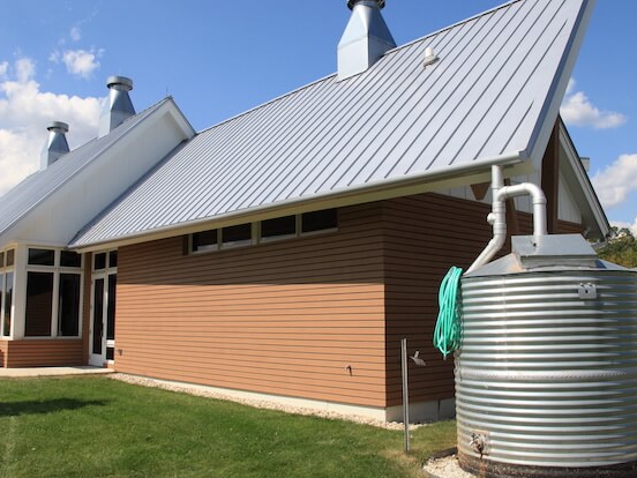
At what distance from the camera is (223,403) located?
10.9m

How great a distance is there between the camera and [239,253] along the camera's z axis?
11620 millimetres

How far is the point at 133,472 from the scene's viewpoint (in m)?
6.57

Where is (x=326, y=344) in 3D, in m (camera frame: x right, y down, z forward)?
(0.11, 1.57, 9.74)

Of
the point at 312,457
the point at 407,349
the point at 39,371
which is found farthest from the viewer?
the point at 39,371

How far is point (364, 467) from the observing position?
6.62 m

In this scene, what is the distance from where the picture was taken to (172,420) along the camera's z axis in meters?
9.24

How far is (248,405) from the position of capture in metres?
10.6

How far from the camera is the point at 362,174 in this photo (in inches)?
345

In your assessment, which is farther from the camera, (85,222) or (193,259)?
(85,222)

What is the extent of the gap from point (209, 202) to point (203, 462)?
5.89m

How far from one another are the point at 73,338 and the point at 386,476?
1304cm

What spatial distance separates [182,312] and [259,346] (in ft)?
9.03

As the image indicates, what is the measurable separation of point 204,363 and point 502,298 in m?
7.69

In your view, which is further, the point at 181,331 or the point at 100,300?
the point at 100,300

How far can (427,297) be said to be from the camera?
9554 mm

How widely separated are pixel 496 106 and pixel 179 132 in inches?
540

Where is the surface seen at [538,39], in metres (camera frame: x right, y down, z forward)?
(3.19, -2.89, 9.33)

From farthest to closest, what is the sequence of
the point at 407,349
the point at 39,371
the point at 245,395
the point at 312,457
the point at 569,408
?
the point at 39,371 → the point at 245,395 → the point at 407,349 → the point at 312,457 → the point at 569,408

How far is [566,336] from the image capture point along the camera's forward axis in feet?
18.7

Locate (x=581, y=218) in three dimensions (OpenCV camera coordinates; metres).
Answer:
(5.74, -0.44, 14.04)

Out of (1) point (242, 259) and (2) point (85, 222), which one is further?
(2) point (85, 222)

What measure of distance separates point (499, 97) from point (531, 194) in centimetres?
224
